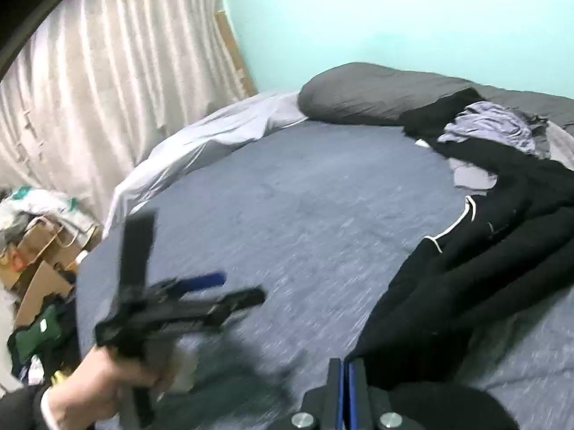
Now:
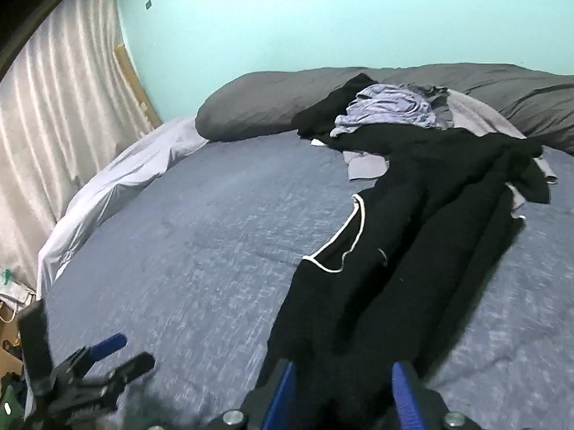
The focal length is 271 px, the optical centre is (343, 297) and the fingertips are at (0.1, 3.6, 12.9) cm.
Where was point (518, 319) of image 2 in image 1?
out of view
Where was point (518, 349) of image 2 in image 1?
out of view
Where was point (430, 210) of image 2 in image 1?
[530, 214]
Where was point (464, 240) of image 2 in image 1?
[551, 247]
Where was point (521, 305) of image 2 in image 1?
out of view
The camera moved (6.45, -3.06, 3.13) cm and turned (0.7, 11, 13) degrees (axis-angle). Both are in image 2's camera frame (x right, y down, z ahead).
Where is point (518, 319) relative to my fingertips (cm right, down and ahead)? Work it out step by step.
In image 1: out of view, so can't triangulate
Depth ≈ 25.2 cm
Right of the camera ≈ 19.3 cm
Down from the camera ≈ 2.4 cm
Offset = (right, down, depth) − fingertips = (19.3, 2.4, 25.2) − (0.1, 3.6, 12.9) = (19.2, -1.2, 12.3) cm
Between the fingers? no
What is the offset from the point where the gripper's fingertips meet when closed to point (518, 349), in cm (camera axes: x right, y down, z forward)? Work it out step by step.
In image 1: out of view, so can't triangulate
Depth ≈ 23.2 cm
Right of the camera ≈ 17.9 cm
Down from the camera ≈ 5.3 cm
Offset = (right, down, depth) − fingertips = (17.9, 5.3, 23.2) − (0.1, 3.6, 12.9) = (17.8, 1.7, 10.3) cm
Between the fingers? no
